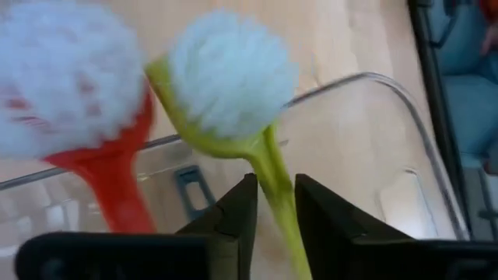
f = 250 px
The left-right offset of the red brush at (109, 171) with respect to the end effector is 56mm left.
